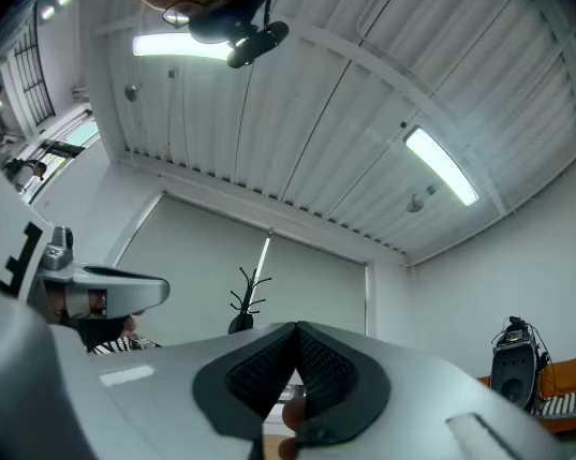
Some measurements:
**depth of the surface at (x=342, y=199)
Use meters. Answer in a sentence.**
The depth of the surface at (x=342, y=199) is 2.07 metres.

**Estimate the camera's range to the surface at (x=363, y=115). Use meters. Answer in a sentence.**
In camera coordinates, the surface at (x=363, y=115) has a depth of 1.22 metres.

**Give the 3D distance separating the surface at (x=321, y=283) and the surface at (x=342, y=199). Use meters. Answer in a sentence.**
Measured in 3D, the distance from the surface at (x=321, y=283) to the surface at (x=342, y=199) is 1.19 metres.

